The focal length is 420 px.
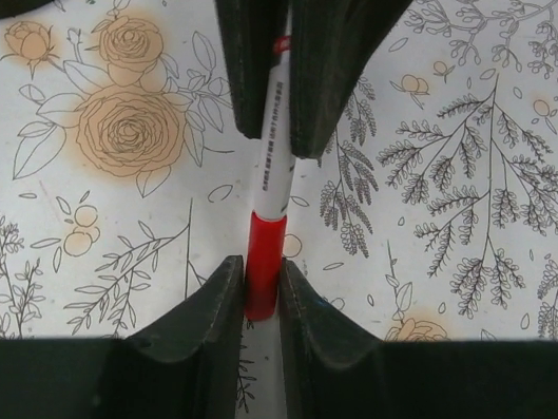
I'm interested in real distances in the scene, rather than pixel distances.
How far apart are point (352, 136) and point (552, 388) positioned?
15.6cm

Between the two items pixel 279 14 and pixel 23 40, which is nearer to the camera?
pixel 279 14

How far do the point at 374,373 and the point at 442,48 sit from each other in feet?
0.694

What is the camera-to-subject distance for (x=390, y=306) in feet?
0.524

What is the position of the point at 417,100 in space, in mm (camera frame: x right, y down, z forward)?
(64, -50, 194)

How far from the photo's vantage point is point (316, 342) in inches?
2.95

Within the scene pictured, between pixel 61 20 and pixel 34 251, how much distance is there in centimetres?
9.8

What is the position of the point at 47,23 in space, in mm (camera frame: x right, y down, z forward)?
(-96, -77, 168)

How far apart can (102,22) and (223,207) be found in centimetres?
9.6

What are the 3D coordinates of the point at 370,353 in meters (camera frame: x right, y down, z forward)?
(0.007, 0.011, 0.033)

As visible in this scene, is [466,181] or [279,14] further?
[466,181]

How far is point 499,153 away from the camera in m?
0.194

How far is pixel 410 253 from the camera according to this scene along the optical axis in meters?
0.168

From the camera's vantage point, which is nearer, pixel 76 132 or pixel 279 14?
pixel 279 14

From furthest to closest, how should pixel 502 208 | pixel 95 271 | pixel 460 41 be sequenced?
pixel 460 41
pixel 502 208
pixel 95 271

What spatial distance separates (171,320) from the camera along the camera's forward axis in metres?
0.089

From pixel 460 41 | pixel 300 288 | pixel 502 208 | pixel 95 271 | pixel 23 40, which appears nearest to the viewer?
pixel 300 288

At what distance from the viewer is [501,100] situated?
8.03 inches

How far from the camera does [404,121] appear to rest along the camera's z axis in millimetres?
188

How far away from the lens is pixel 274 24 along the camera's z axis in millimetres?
88

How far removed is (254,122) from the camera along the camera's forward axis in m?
0.104

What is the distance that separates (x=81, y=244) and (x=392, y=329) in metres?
0.119

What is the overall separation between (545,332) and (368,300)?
77mm
